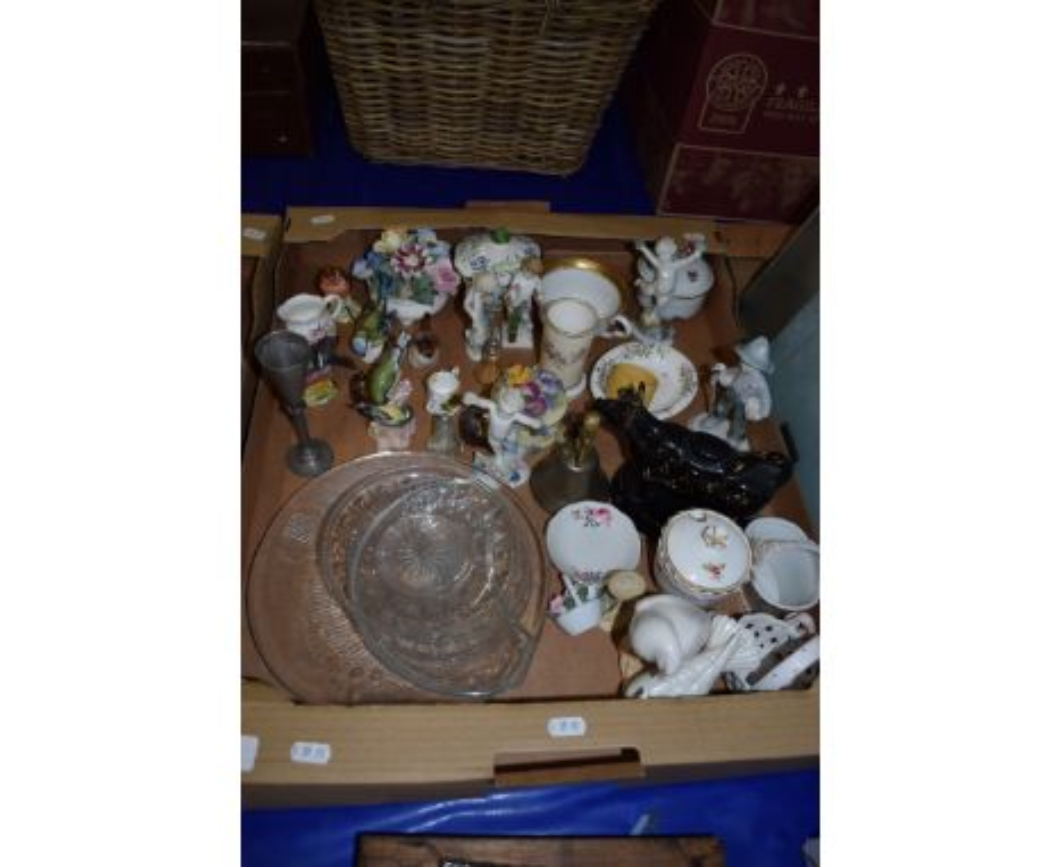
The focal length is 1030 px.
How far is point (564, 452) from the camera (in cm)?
106.3
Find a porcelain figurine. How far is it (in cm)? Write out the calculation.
Location: (687, 470)
Endpoints: (593, 407), (773, 493)
Apparent size = sqrt((773 - 593)^2 + (493 - 407)^2) = 199 px
Real size: about 18.8 cm
Distance = focal length * real size / apparent size = 1030 * 18.8 / 199 = 97.3 cm
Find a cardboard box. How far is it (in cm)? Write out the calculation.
Location: (537, 711)
Endpoints: (496, 784), (505, 207)
Apparent size = sqrt((505 - 496)^2 + (784 - 207)^2) = 577 px
Real size: about 48.6 cm
Distance = focal length * real size / apparent size = 1030 * 48.6 / 577 = 86.8 cm
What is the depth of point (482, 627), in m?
0.98
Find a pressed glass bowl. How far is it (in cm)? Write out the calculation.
Location: (437, 575)
Endpoints: (366, 477), (516, 684)
Apparent size = sqrt((516 - 366)^2 + (684 - 477)^2) = 256 px
Real size: about 24.7 cm
Distance = focal length * real size / apparent size = 1030 * 24.7 / 256 = 99.4 cm
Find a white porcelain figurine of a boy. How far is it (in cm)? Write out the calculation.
Location: (739, 396)
Endpoints: (721, 436), (764, 339)
Apparent size = sqrt((764 - 721)^2 + (436 - 339)^2) = 106 px
Real size: about 11.2 cm
Distance = focal length * real size / apparent size = 1030 * 11.2 / 106 = 108.8 cm
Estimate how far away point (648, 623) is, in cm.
91.5
